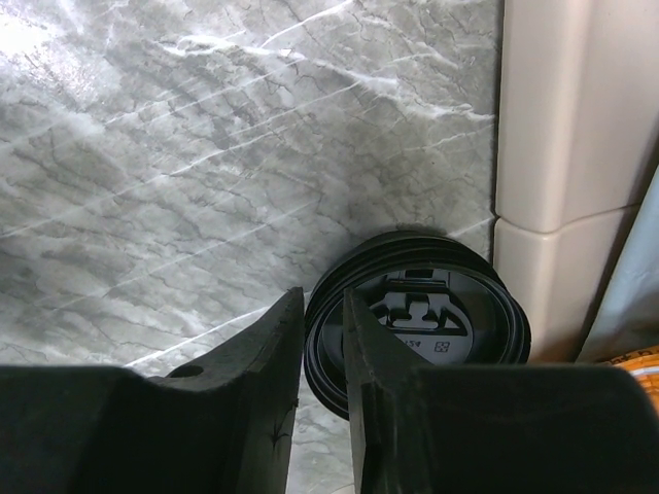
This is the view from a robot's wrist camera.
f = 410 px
Prompt: Are the camera and the takeout coffee @ 422,319 separated by more than 100 mm?
Response: yes

Prompt: Point 503,272 vs point 321,189: is the first one farther from the camera?
Response: yes

Prompt: Looking at this photo, is point 607,191 or point 74,85 farther from where the picture was taken?
Response: point 607,191

Prompt: Report the depth value at point 363,349. A rough figure will do.
Response: about 90 mm

